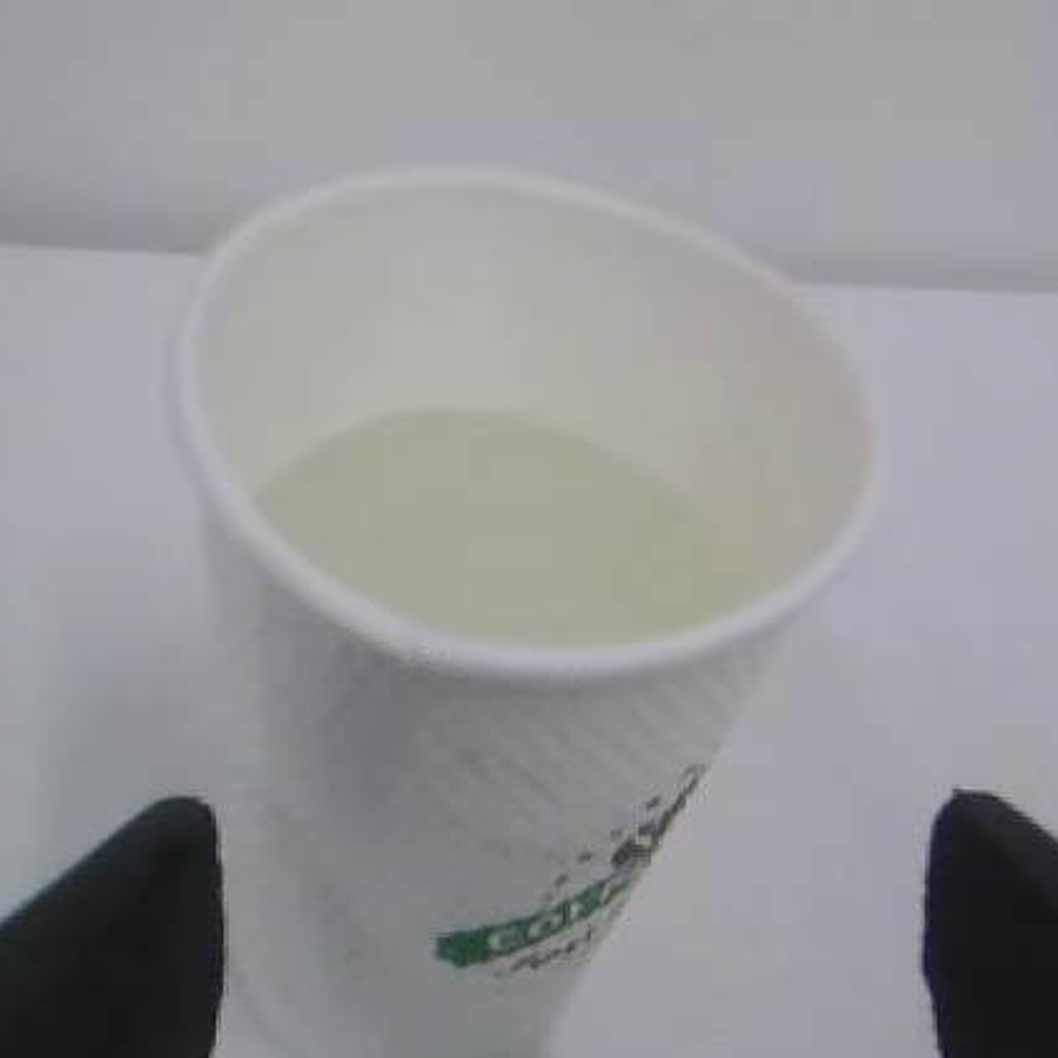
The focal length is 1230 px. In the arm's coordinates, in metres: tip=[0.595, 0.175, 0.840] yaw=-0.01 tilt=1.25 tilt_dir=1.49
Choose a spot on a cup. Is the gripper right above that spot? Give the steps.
Cup: pixel (503, 682)
Where the gripper would land: (573, 887)
Gap right in the picture ≈ -0.012 m
Gap up in the picture ≈ 0.000 m
Picture right, in the arm's axes = (cos(yaw), sin(yaw)) = (cos(-0.01), sin(-0.01)) = (1.000, -0.010)
Picture up, in the arm's axes = (-sin(yaw), cos(yaw)) = (0.010, 1.000)
Move = gap right · picture right + gap up · picture up = -0.012 · (1.000, -0.010) + 0.000 · (0.010, 1.000) = (-0.012, 0.000) m
Goal = tip + move = (0.595, 0.175) + (-0.012, 0.000) = (0.583, 0.175) m
Length of the move = √((-0.012)² + 0.000²) = 0.012 m
Lined up (within 0.02 m)? 0.012 < 0.02, so yes
